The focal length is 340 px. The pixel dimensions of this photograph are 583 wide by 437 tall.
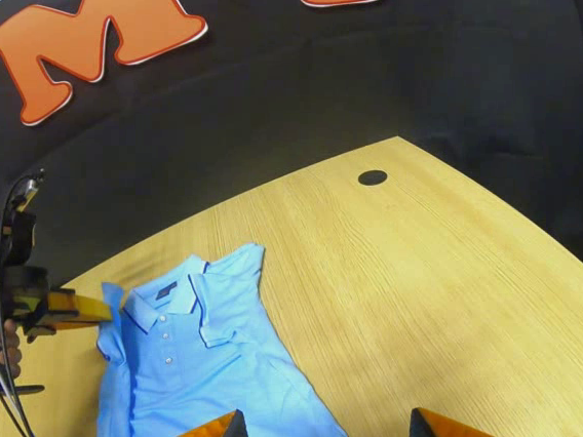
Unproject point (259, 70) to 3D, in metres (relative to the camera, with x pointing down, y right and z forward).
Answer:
(-0.286, -0.058, 0.500)

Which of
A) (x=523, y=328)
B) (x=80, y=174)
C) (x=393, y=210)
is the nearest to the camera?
(x=523, y=328)

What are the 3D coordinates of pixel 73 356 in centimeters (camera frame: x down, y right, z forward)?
(23.9, -38.1, 42.1)

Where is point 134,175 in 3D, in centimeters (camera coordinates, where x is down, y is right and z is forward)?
(-10.2, -29.2, 56.5)

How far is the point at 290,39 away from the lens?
0.472 meters

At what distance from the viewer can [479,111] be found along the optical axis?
1.874 feet

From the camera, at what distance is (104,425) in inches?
10.80

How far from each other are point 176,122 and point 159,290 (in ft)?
1.050

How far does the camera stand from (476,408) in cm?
20.1

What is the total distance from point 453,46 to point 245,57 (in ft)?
1.281

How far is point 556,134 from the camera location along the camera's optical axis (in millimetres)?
490

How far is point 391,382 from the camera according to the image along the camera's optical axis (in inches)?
9.96

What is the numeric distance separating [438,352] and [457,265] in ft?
0.417

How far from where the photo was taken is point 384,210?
1.551 ft

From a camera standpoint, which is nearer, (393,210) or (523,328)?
(523,328)

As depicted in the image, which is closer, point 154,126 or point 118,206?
point 154,126

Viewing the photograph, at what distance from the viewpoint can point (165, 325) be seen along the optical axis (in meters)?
0.411

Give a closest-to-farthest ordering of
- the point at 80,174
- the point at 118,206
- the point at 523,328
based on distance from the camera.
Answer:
the point at 523,328 < the point at 80,174 < the point at 118,206

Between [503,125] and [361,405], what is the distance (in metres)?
0.645

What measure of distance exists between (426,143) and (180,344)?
2.160 feet

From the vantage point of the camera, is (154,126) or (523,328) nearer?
(523,328)

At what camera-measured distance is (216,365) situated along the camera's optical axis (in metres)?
0.330

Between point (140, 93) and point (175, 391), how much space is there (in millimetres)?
500
